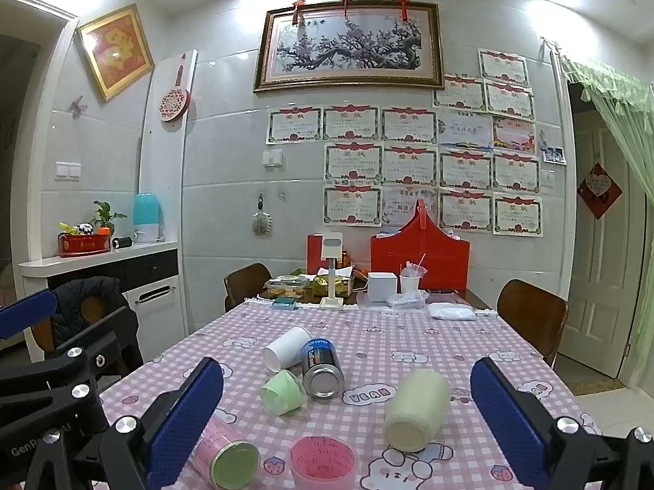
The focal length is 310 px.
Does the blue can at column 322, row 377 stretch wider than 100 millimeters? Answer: No.
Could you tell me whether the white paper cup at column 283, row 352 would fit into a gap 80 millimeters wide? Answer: Yes.
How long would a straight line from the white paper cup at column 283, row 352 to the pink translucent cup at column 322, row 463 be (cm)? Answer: Close to 27.4 centimeters.
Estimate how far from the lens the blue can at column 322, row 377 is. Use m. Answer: It's 0.454 meters away.
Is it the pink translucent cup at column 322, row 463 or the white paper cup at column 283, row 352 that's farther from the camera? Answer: The white paper cup, it's more distant.
